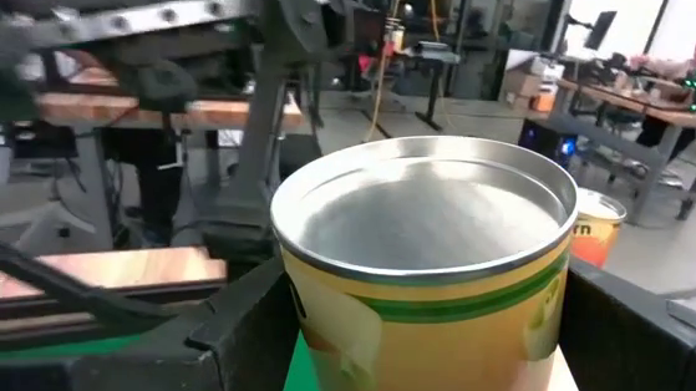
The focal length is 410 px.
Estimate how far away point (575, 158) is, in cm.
341.6
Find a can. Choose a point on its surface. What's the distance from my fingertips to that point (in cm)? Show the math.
Where the fingertips would meet: pixel (434, 271), depth ≈ 10.9 cm
Can: pixel (425, 222), depth ≈ 9.4 cm
Ahead = object depth − fingertip depth = 9.4 − 10.9 = -1.5 cm
Right of the fingertips ≈ -0.4 cm
Down from the fingertips ≈ -1.4 cm
Straight-line distance = √(ahead² + right² + down²) = √((-1.5)² + (-0.4)² + (-1.4)²) = 2.1 cm
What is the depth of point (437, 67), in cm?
443.3
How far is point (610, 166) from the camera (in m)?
3.233
